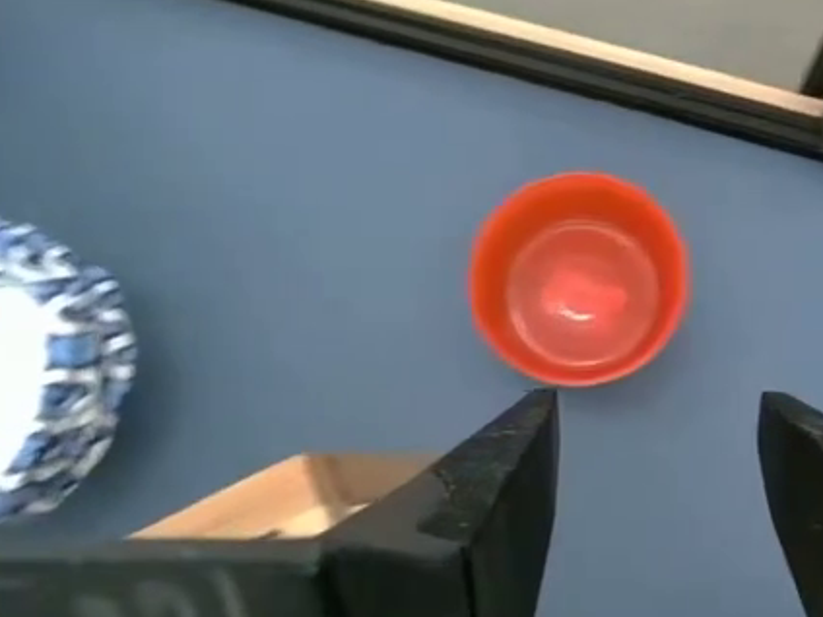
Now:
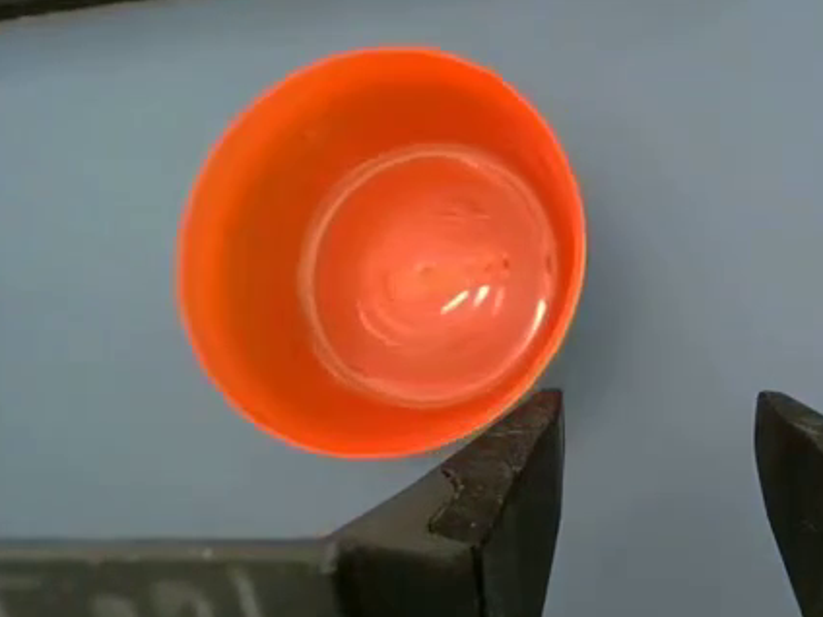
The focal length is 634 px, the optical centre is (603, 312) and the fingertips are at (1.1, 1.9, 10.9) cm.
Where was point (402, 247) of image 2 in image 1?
[571, 274]
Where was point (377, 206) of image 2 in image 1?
[563, 247]
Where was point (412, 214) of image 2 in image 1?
[581, 258]
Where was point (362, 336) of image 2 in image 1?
[533, 314]
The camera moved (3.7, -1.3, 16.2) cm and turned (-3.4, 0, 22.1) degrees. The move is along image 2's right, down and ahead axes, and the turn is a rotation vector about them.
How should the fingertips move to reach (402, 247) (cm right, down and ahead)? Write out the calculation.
In image 1: (571, 274)
Lens distortion: small
With the camera's turn undone = (571, 274) rotated by (3.4, 0, -22.1) degrees = (552, 252)
Shift in x = 552 - 402 = 150 px
Pixels from centre = 552 - 603 = -51 px
Depth = (focal length × move right - pixels from centre × move ahead) / shift = (634 × 3.7 - (-51) × 16.2) / 150 = (2345.8 - (-826.2)) / 150 = 3172 / 150 = 21.1 cm
Right of the camera = (x - centre x) × depth / focal length = (402 - 603) × 21.1 / 634 = -6.7 cm
Down from the camera = (y - centre y) × depth / focal length = (247 - 312) × 21.1 / 634 = -2.2 cm
Offset = (right, down, depth) - fingertips = (-6.7, -2.2, 21.1) - (1.1, 1.9, 10.9) = (-7.8, -4.1, 10.2) cm
Between the fingers? no
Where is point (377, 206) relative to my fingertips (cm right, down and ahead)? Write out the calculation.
In image 1: (563, 247)
Lens distortion: small
With the camera's turn undone = (563, 247) rotated by (3.4, 0, -22.1) degrees = (534, 230)
Shift in x = 534 - 377 = 157 px
Pixels from centre = 534 - 603 = -69 px
Depth = (focal length × move right - pixels from centre × move ahead) / shift = (634 × 3.7 - (-69) × 16.2) / 157 = (2345.8 - (-1117.8)) / 157 = 3463.6 / 157 = 22.1 cm
Right of the camera = (x - centre x) × depth / focal length = (377 - 603) × 22.1 / 634 = -7.9 cm
Down from the camera = (y - centre y) × depth / focal length = (206 - 312) × 22.1 / 634 = -3.7 cm
Offset = (right, down, depth) - fingertips = (-7.9, -3.7, 22.1) - (1.1, 1.9, 10.9) = (-9.0, -5.6, 11.2) cm
Between the fingers? no
